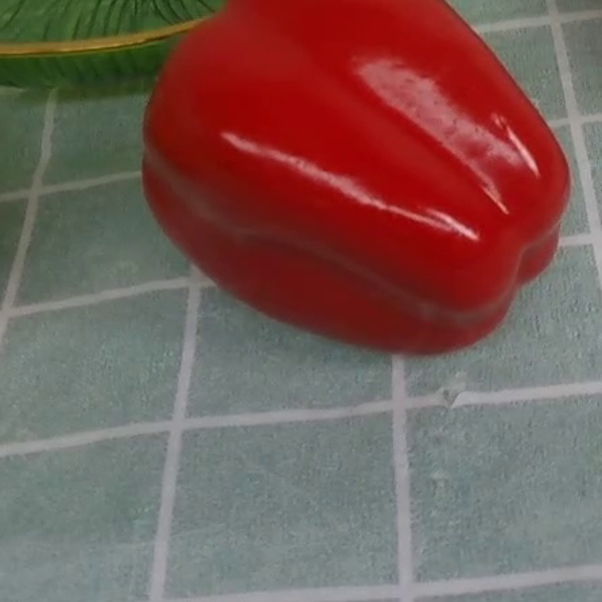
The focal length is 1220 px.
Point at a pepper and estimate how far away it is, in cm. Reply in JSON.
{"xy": [354, 159], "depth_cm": 23.8}
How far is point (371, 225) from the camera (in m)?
0.24
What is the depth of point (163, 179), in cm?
26.3
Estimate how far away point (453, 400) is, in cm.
25.8
